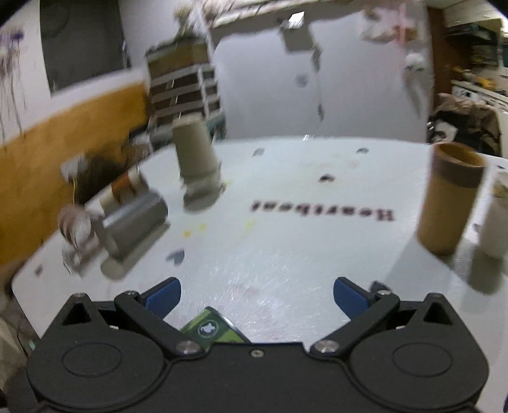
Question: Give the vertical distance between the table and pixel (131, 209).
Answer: about 2.3 in

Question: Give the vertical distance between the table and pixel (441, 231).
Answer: about 1.3 in

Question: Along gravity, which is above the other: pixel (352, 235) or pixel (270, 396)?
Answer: pixel (270, 396)

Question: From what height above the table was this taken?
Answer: about 7.8 in

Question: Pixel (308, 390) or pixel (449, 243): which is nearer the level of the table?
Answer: pixel (449, 243)

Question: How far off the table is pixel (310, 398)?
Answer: about 5.6 in

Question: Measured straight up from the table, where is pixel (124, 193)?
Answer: about 2.0 in

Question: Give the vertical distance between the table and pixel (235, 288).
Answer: about 0.0 in

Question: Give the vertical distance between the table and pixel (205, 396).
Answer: about 5.7 in

